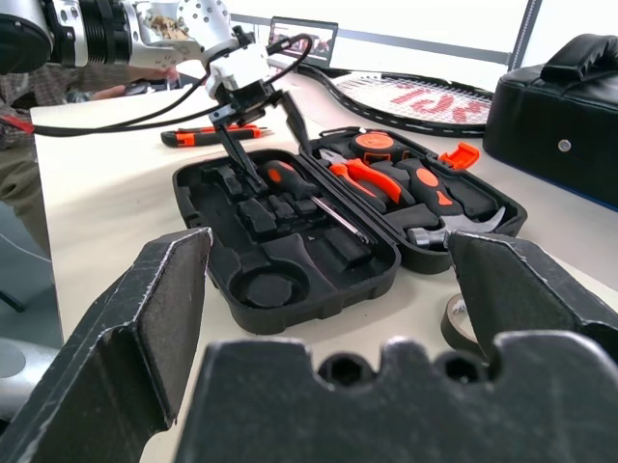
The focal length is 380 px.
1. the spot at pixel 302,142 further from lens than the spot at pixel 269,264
yes
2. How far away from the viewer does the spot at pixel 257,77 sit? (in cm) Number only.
36.2
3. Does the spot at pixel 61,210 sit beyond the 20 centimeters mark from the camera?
yes
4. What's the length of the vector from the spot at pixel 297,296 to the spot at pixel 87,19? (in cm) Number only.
30.3
